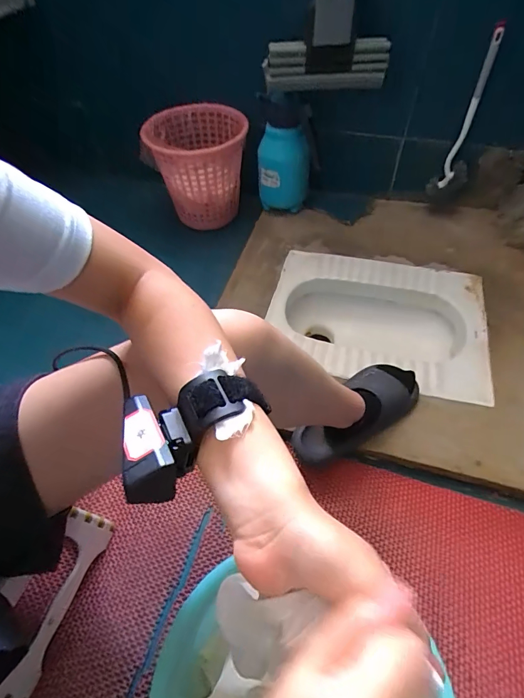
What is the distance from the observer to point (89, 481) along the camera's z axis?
42.9cm

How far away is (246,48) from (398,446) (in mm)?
966

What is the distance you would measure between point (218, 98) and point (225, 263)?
459 mm

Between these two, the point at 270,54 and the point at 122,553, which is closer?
the point at 122,553

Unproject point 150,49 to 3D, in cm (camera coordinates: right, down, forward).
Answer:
(-31.3, -84.1, 107.8)

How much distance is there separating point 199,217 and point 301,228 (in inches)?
11.92

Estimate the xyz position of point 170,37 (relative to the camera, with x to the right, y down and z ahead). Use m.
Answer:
(-0.247, -0.839, 1.032)

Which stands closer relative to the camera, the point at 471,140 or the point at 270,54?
the point at 270,54

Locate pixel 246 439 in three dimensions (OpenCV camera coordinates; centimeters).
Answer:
(-0.9, 5.4, 22.7)

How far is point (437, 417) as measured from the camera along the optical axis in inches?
28.77

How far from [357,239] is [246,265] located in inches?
12.71

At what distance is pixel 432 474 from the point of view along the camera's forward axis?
2.303 feet

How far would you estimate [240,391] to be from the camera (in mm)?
245

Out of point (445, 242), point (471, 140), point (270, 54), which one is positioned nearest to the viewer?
point (270, 54)

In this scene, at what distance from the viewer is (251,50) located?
2.973 ft

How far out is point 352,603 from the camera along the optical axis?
17.6 centimetres

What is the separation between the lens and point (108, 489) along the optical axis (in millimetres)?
685

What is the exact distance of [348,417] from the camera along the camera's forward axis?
597mm

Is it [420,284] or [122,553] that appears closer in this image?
[122,553]

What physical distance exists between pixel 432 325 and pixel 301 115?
617 millimetres

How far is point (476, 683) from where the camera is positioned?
0.53m

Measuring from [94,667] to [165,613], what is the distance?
11.1 centimetres

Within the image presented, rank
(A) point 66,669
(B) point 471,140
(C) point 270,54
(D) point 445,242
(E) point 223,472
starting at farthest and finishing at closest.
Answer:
(D) point 445,242 → (B) point 471,140 → (C) point 270,54 → (A) point 66,669 → (E) point 223,472
